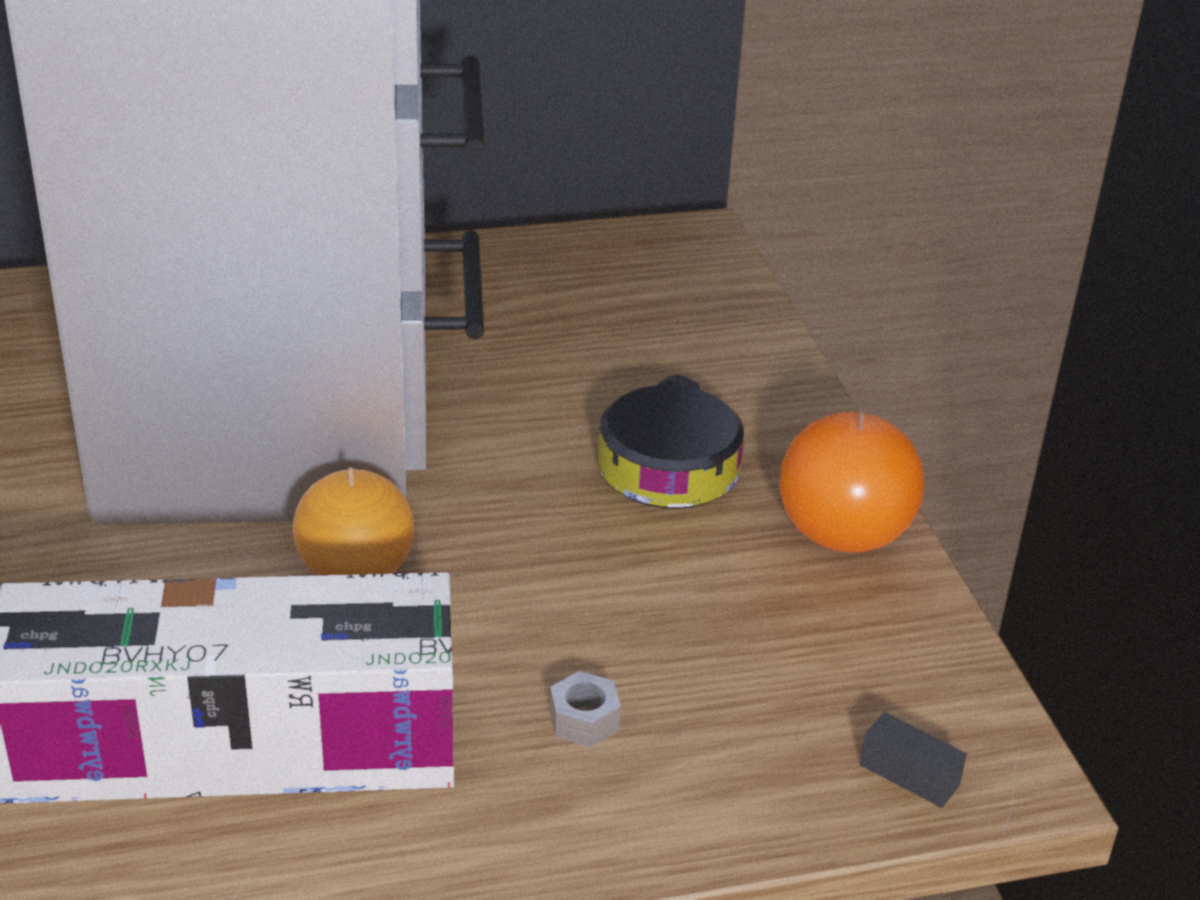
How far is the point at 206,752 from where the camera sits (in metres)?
0.83

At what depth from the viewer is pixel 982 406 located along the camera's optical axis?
8.064 ft

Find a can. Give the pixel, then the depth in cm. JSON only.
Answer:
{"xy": [670, 446], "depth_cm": 102.8}

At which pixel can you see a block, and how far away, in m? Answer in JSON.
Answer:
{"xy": [913, 759], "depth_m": 0.854}

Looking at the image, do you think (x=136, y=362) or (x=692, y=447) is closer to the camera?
(x=136, y=362)

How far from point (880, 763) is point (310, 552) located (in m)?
0.31

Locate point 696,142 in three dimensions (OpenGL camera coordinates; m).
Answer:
(0.073, 0.232, -1.348)

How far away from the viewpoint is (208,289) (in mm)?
922

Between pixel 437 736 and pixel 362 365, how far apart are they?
22.3 centimetres

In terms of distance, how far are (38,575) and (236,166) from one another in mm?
257

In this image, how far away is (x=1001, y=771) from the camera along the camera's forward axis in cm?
87.9

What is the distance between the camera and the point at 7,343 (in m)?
1.15

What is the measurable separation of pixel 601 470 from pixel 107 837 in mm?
364

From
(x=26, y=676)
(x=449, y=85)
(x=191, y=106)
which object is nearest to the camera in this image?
(x=26, y=676)

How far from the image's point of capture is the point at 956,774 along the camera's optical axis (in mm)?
856

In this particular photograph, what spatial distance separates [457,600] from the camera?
0.97 metres

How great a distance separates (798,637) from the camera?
0.95 m

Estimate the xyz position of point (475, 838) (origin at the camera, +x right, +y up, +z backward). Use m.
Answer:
(-0.058, -0.180, -0.831)

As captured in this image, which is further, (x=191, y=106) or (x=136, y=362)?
(x=136, y=362)
